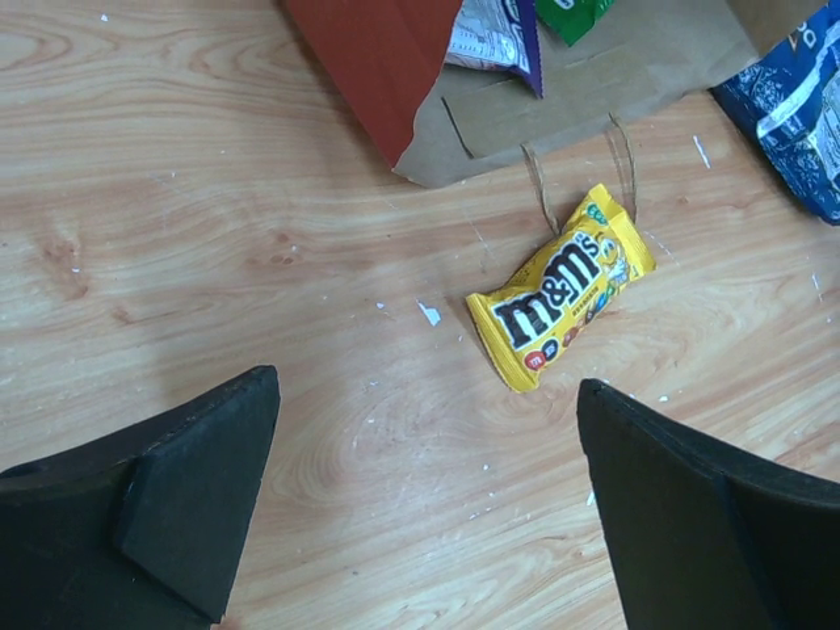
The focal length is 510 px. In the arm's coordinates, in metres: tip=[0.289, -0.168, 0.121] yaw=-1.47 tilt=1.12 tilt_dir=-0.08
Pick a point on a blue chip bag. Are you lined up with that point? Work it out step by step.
Blue chip bag: at (782, 101)
Spot straight below the gripper: (345, 400)
Offset right in the picture ~ 0.297 m
Offset up in the picture ~ 0.225 m
Picture right, in the arm's axes = (cos(yaw), sin(yaw)) = (cos(-1.47), sin(-1.47)) = (0.101, -0.995)
Picture up, in the arm's axes = (-sin(yaw), cos(yaw)) = (0.995, 0.101)
Move = offset right * picture right + offset up * picture up = 0.297 * (0.101, -0.995) + 0.225 * (0.995, 0.101) = (0.254, -0.273) m
Goal = tip + move = (0.289, -0.168) + (0.254, -0.273) = (0.543, -0.441) m
Length of the move = sqrt(0.254**2 + (-0.273)**2) = 0.373 m
Lined up (within 0.02 m)? 0.373 >= 0.02, so no
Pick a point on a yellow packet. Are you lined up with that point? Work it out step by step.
Yellow packet: at (529, 320)
Spot straight below the gripper: (345, 400)
Offset right in the picture ~ 0.086 m
Offset up in the picture ~ 0.044 m
Picture right, in the arm's axes = (cos(yaw), sin(yaw)) = (cos(-1.47), sin(-1.47)) = (0.101, -0.995)
Picture up, in the arm's axes = (-sin(yaw), cos(yaw)) = (0.995, 0.101)
Move = offset right * picture right + offset up * picture up = 0.086 * (0.101, -0.995) + 0.044 * (0.995, 0.101) = (0.052, -0.081) m
Goal = tip + move = (0.289, -0.168) + (0.052, -0.081) = (0.341, -0.249) m
Length of the move = sqrt(0.052**2 + (-0.081)**2) = 0.096 m
Lined up (within 0.02 m)? 0.096 >= 0.02, so no
